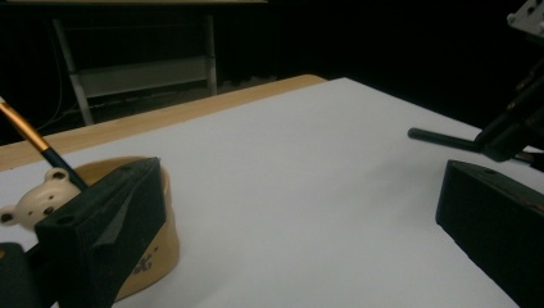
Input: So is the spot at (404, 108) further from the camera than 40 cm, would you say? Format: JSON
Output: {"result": true}
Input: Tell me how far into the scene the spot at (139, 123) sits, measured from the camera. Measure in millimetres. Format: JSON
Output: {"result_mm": 430}
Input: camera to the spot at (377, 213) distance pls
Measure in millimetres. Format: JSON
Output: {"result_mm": 283}
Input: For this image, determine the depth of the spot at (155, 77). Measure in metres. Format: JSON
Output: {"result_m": 1.614}
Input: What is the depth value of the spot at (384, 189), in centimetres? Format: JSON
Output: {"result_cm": 31.6}
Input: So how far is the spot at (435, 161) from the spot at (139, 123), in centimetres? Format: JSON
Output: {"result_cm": 43.6}
